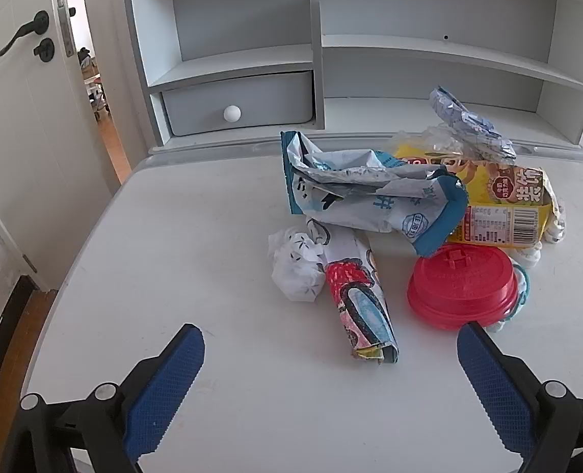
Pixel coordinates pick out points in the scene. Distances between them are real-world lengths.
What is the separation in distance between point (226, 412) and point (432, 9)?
615mm

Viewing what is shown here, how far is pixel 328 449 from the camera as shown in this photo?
15.1 cm

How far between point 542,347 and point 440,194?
0.14 meters

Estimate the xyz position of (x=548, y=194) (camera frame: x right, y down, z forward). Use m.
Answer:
(0.180, -0.031, 0.165)

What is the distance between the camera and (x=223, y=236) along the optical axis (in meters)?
0.29

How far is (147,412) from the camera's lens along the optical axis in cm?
6.6

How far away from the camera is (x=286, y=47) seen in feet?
1.49

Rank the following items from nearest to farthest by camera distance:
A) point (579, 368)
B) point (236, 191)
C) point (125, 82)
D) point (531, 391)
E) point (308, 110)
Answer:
point (531, 391) < point (579, 368) < point (236, 191) < point (308, 110) < point (125, 82)

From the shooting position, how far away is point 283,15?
1.413 ft

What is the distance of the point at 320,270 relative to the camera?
220 millimetres

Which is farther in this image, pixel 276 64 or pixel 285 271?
pixel 276 64

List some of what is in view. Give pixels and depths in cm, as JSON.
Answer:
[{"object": "rolled cartoon wrapper", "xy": [361, 302], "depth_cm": 18.9}, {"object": "blue-white bag", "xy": [372, 195], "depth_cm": 21.4}, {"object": "yellow snack bag", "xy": [505, 203], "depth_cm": 18.6}, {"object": "crumpled tissue", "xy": [294, 261], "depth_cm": 21.9}, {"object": "red lid", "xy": [461, 287], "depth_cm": 18.1}, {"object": "drawer", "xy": [237, 104], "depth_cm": 42.5}]

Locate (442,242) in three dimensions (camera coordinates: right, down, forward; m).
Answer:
(0.107, 0.004, 0.204)

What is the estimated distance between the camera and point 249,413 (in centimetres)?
17.2

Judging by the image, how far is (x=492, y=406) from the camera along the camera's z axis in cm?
6.8

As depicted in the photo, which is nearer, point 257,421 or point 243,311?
point 257,421

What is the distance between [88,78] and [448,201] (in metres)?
4.45

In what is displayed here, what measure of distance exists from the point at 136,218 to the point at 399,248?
11.14 inches
